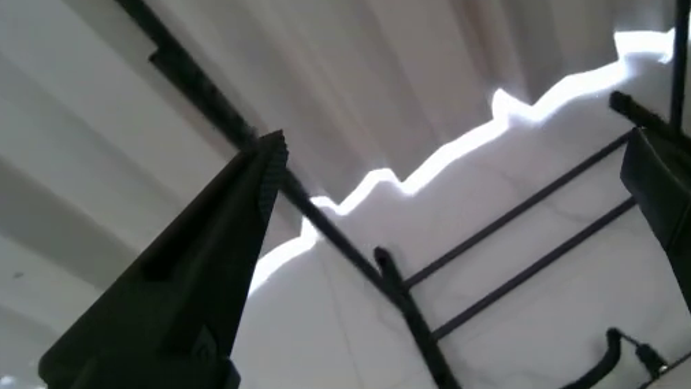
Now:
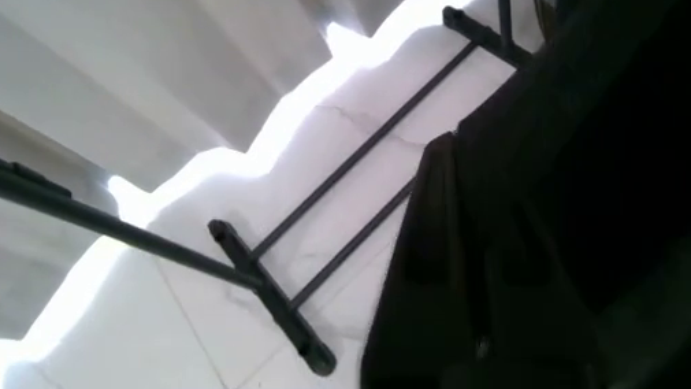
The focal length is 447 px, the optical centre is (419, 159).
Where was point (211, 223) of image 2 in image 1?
[376, 249]
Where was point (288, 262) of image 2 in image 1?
[434, 297]
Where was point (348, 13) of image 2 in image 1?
[516, 83]
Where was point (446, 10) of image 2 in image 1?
[615, 94]
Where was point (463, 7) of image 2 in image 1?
[628, 92]
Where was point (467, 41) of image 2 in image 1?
[632, 125]
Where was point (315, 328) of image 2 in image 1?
[450, 362]
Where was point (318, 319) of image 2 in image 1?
[454, 356]
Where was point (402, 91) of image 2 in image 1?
[561, 162]
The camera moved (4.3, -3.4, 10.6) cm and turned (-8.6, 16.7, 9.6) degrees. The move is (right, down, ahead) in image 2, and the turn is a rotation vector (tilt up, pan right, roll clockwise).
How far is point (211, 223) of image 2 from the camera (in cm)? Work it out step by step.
Same point in image 1: (376, 249)
Lens distortion: small
Without the rotation = (376, 249) rotated by (8.6, -16.7, -9.6) degrees = (251, 202)
Parallax in x = 251 - 211 = 40 px
Pixels from centre = 251 - 419 = -168 px
Depth = (focal length * move right - pixels from centre * move ahead) / parallax = (447 * 4.3 - (-168) * 10.6) / 40 = (1922.1 - (-1780.8)) / 40 = 3702.9 / 40 = 92.6 cm
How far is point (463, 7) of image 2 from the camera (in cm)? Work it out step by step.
Same point in image 1: (628, 92)
Lens distortion: small
Without the rotation = (628, 92) rotated by (8.6, -16.7, -9.6) degrees = (471, 7)
Parallax in x = 471 - 463 = 8 px, too small to triangulate
Depth ≈ 109.5 cm
